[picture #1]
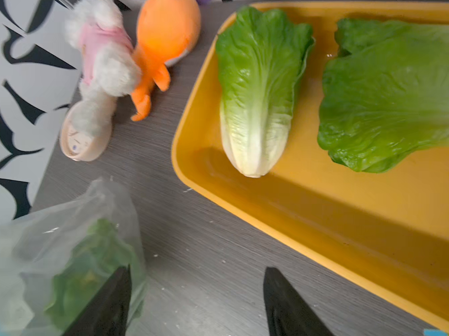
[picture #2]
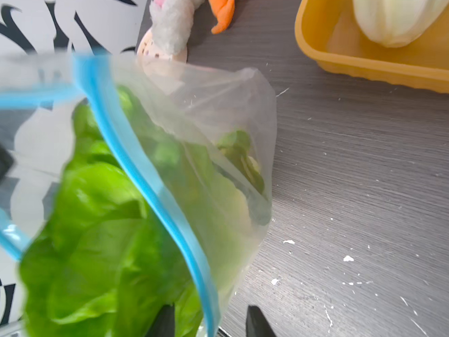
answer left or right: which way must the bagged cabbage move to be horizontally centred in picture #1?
Left.
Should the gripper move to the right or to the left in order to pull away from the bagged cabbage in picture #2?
Left.
